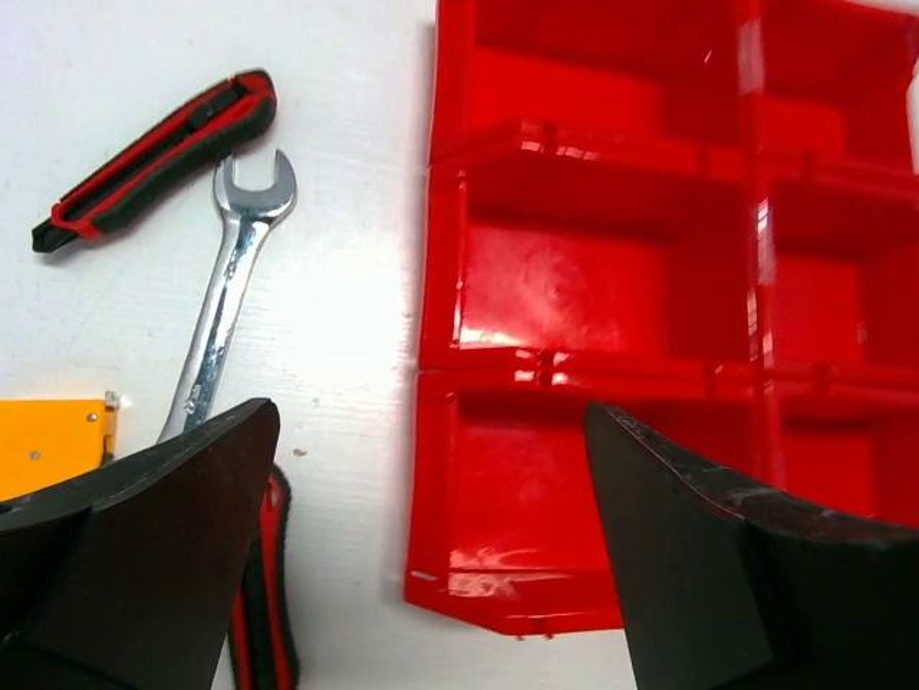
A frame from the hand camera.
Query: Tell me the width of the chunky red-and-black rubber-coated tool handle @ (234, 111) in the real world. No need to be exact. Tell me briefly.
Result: The width across the chunky red-and-black rubber-coated tool handle @ (234, 111) works out to 31mm.
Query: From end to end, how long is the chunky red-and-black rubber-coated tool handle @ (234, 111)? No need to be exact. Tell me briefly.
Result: The span of the chunky red-and-black rubber-coated tool handle @ (234, 111) along its longest direction is 158mm.
